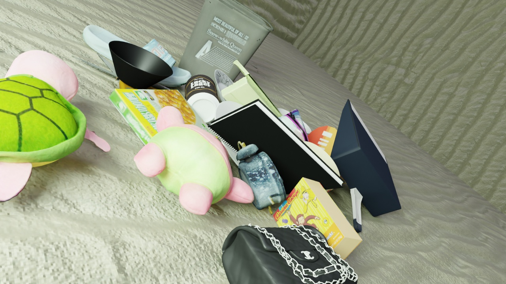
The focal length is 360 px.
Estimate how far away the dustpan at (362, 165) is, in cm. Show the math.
Opposite edges: (347, 100), (383, 214)
Actual span ≈ 27.3 cm
Span in the image = √((383 − 347)² + (214 − 100)²) = 120 px
Depth = focal length × actual span ÷ span in the image = 360 × 27.3 ÷ 120 = 81.9 cm
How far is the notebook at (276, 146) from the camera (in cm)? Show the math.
Opposite edges: (241, 106), (328, 189)
Actual span ≈ 20.3 cm
Span in the image = √((328 − 241)² + (189 − 106)²) = 120 px
Depth = focal length × actual span ÷ span in the image = 360 × 20.3 ÷ 120 = 60.9 cm
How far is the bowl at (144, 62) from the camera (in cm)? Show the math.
Opposite edges: (109, 43), (171, 74)
Actual span ≈ 13.3 cm
Span in the image = √((171 − 109)² + (74 − 43)²) = 69 px
Depth = focal length × actual span ÷ span in the image = 360 × 13.3 ÷ 69 = 69.4 cm
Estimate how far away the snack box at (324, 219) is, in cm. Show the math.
Opposite edges: (288, 194), (355, 248)
Actual span ≈ 13.4 cm
Span in the image = √((355 − 288)² + (248 − 194)²) = 86 px
Depth = focal length × actual span ÷ span in the image = 360 × 13.4 ÷ 86 = 56.1 cm
